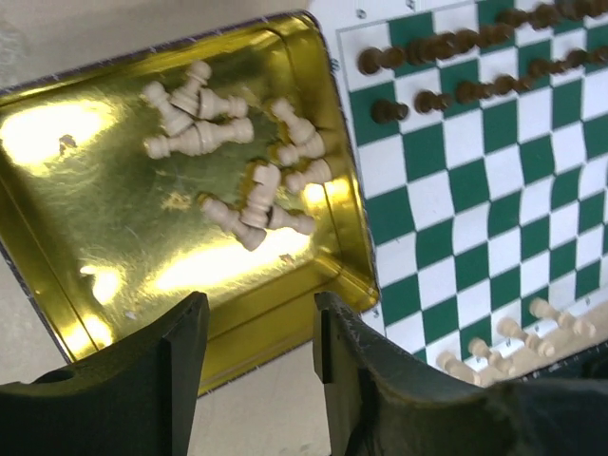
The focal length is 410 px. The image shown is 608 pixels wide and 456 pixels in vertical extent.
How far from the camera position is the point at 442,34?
0.250 metres

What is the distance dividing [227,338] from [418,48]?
0.220 metres

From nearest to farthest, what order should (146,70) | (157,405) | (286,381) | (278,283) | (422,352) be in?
(157,405) → (146,70) → (278,283) → (286,381) → (422,352)

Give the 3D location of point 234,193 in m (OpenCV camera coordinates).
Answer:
(-0.043, -0.021, 0.247)

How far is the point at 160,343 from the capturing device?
0.092 meters

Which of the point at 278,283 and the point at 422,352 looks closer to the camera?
the point at 278,283

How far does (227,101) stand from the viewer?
223 mm

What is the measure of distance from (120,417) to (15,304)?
0.666ft

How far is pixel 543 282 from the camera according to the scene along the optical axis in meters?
0.397

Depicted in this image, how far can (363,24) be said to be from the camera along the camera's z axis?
258 millimetres

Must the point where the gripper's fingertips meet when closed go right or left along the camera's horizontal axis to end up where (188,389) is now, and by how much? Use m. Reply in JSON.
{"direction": "left", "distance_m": 0.017}

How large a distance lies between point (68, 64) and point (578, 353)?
53.7 cm

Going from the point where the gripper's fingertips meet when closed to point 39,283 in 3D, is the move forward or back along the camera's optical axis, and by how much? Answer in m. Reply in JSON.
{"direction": "forward", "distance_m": 0.040}

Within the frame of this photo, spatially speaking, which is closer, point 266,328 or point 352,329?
point 352,329

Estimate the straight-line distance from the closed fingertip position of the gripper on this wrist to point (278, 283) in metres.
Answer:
0.129

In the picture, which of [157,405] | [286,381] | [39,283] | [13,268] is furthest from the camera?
[286,381]

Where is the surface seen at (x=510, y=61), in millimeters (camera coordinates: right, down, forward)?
(155, -125, 313)

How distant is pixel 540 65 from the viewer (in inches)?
12.42

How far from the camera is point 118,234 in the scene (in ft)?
0.744

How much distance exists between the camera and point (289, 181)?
0.815 feet

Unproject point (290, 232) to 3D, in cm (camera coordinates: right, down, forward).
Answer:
(-1.0, 0.3, 27.0)

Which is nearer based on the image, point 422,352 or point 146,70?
point 146,70

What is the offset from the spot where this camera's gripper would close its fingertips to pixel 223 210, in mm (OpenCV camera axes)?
(-33, -37, 88)

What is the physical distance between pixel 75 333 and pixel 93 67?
13.7 centimetres

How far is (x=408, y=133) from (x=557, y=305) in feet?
0.858

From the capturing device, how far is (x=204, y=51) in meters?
0.216

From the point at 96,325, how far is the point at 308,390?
16.6cm
